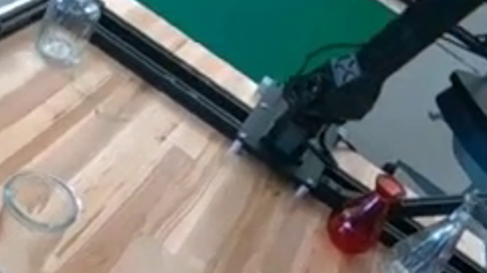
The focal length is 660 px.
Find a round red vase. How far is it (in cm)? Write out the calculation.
Pixel: (358, 223)
Edges: (333, 245), (402, 189)
Size in the image = √((402 - 333)² + (245 - 189)²) = 89 px
Actual size ≈ 10.9 cm
Distance from the camera = focal length · actual size / size in the image = 660 · 10.9 / 89 = 80.8 cm
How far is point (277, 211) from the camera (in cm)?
82.9
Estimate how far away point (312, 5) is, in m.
1.738
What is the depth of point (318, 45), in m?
1.790
